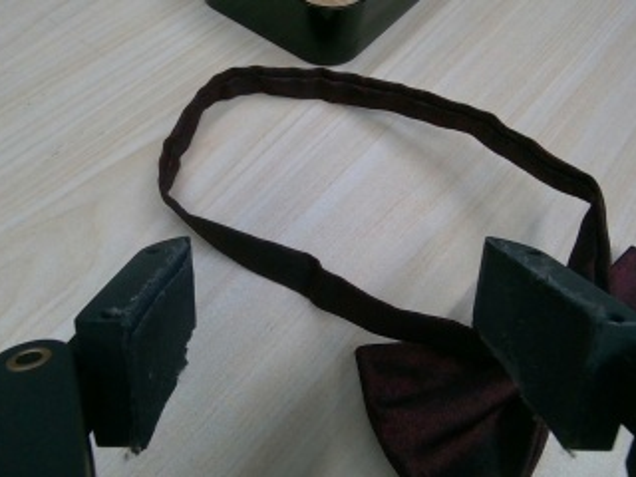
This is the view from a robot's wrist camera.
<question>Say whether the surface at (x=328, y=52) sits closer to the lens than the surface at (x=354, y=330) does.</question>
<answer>No</answer>
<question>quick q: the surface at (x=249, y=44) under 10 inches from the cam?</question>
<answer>Yes</answer>
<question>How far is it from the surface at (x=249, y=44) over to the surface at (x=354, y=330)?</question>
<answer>The real-world distance between the surface at (x=249, y=44) and the surface at (x=354, y=330) is approximately 5.8 inches.</answer>
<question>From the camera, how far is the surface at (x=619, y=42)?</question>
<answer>The distance between the camera and the surface at (x=619, y=42) comes out to 8.8 inches.</answer>
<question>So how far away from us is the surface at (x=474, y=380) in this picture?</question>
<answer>The distance between the camera and the surface at (x=474, y=380) comes out to 5.3 inches.</answer>
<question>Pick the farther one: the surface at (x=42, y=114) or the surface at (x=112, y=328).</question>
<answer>For the surface at (x=42, y=114) versus the surface at (x=112, y=328), the deeper object is the surface at (x=42, y=114).</answer>
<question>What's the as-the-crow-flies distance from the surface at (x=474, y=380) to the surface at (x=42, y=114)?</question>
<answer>From the surface at (x=474, y=380) to the surface at (x=42, y=114) it is 8.0 inches.</answer>
